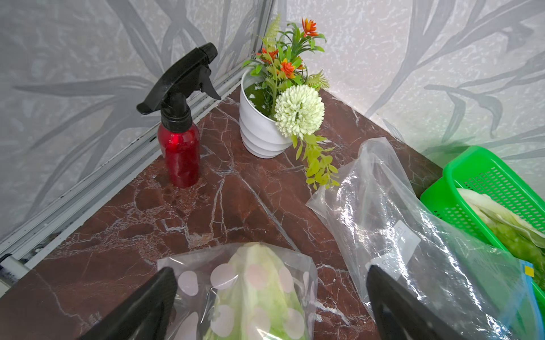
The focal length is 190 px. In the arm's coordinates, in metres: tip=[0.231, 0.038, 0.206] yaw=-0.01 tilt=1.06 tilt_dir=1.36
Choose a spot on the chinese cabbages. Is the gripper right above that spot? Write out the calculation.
Chinese cabbages: at (256, 282)
Going straight down, the gripper lands at: (232, 287)
Gap right in the image ≈ 0.024 m
Gap up in the image ≈ 0.004 m
Image right, in the arm's axes = (cos(yaw), sin(yaw)) = (cos(-0.01), sin(-0.01)) = (1.000, -0.010)
Image up, in the arm's axes = (-sin(yaw), cos(yaw)) = (0.010, 1.000)
Move = gap right × image right + gap up × image up = 0.024 × (1.000, -0.010) + 0.004 × (0.010, 1.000) = (0.024, 0.004) m
New position = tip + move = (0.231, 0.038) + (0.024, 0.004) = (0.255, 0.042) m
Length of the move = √(0.024² + 0.004²) = 0.024 m
Lined up (within 0.02 m)? 0.024 ≥ 0.02, so no
